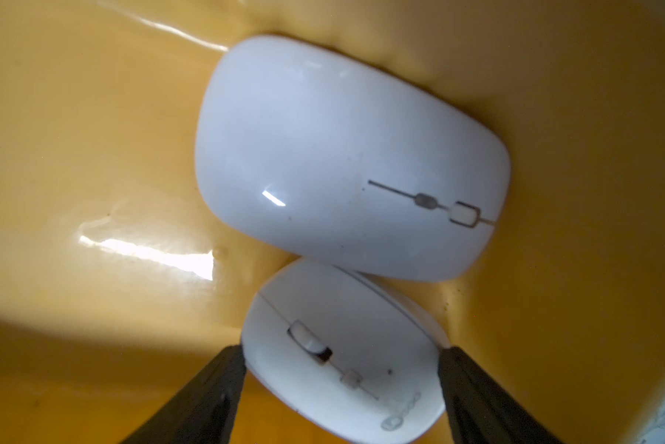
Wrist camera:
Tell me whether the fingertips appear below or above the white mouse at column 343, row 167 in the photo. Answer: below
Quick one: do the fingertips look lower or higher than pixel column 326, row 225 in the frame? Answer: lower
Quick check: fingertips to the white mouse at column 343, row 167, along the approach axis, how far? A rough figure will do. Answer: 1 centimeter
